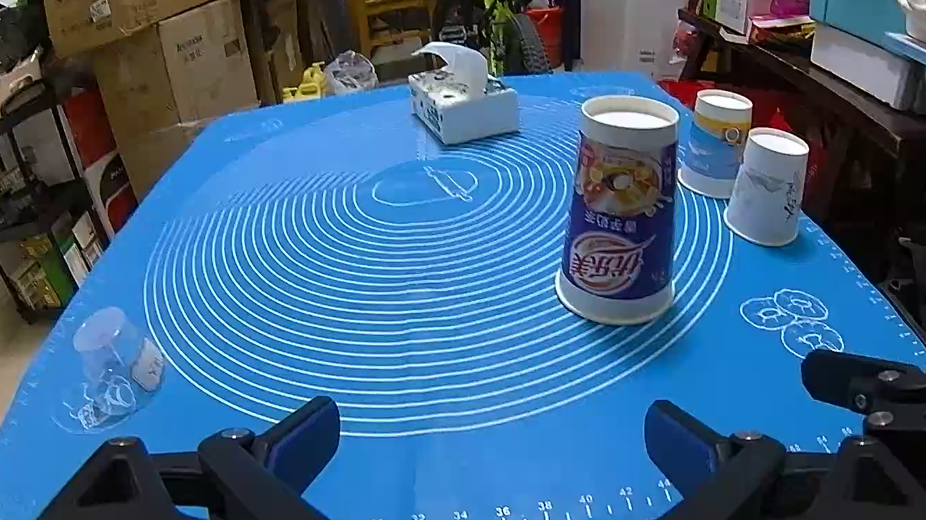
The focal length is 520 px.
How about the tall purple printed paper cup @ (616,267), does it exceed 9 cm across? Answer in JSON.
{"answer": false}
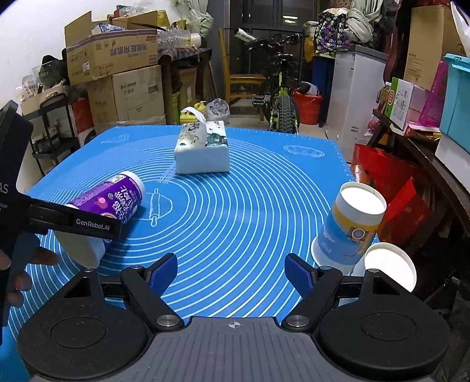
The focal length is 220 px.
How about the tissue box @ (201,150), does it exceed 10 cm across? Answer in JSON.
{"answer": false}
